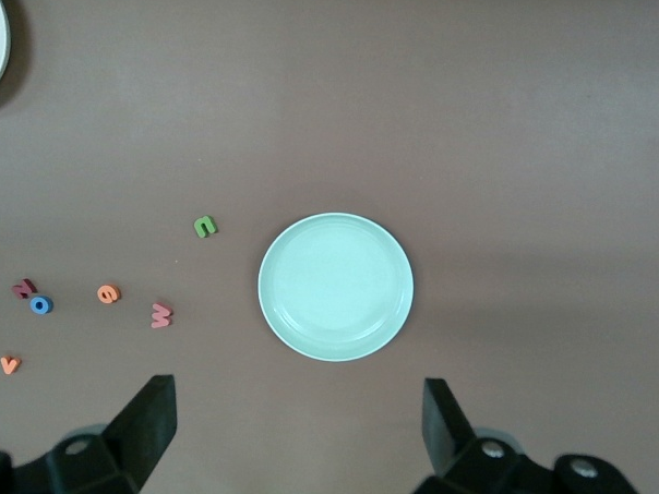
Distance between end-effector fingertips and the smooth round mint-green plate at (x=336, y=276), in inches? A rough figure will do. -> roughly 15 in
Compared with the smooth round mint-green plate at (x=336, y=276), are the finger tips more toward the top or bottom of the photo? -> bottom
